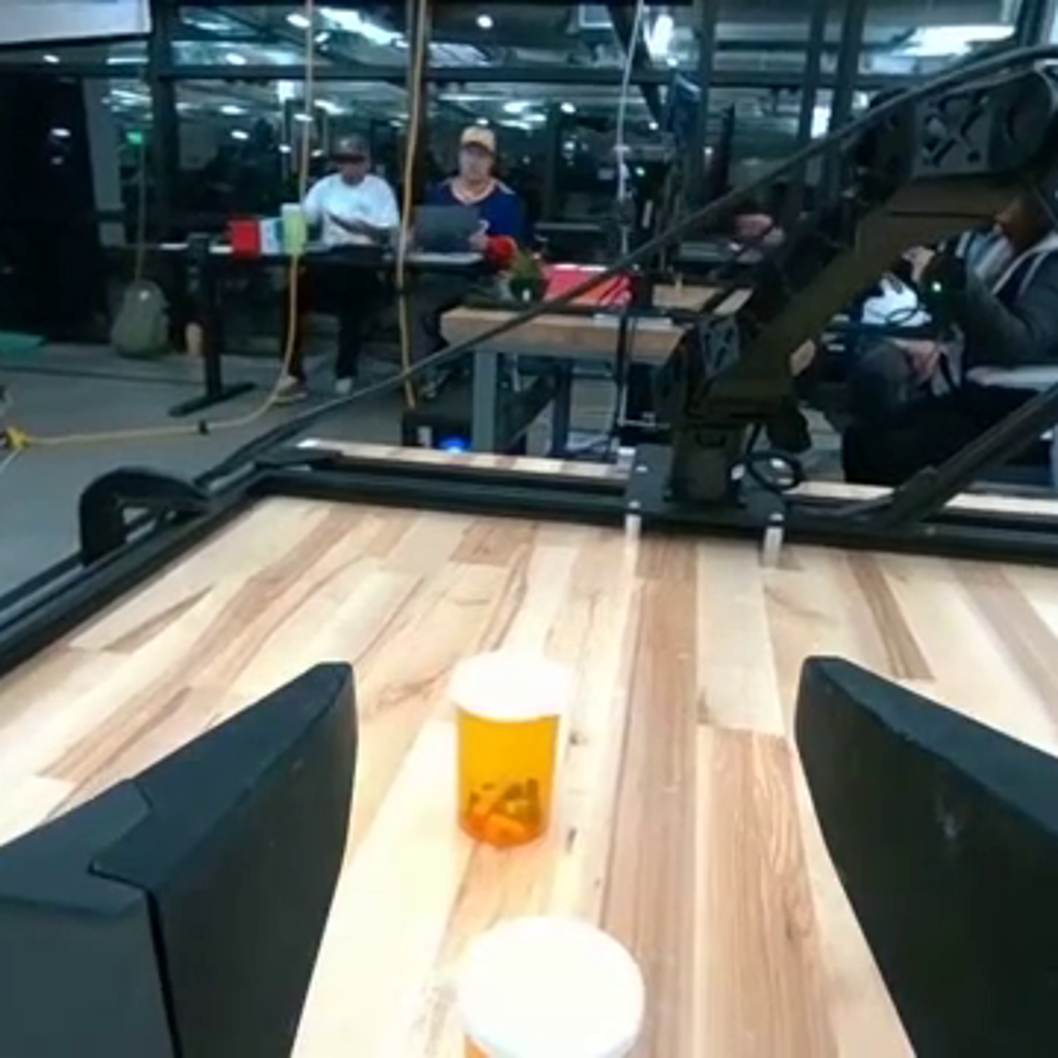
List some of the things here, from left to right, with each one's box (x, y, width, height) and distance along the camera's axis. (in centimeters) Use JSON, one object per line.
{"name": "backpack", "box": [109, 279, 61, 80], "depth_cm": 436.7}
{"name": "laptop", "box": [414, 206, 68, 47], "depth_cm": 344.9}
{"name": "white cup", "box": [456, 917, 188, 141], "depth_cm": 22.9}

